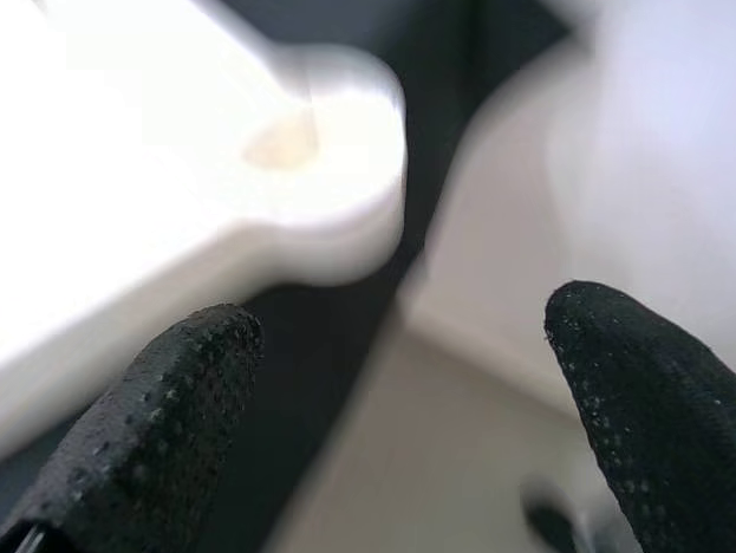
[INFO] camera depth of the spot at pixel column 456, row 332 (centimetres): 83.4
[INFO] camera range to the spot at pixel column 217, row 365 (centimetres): 7.9
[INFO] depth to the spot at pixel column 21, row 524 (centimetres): 5.3
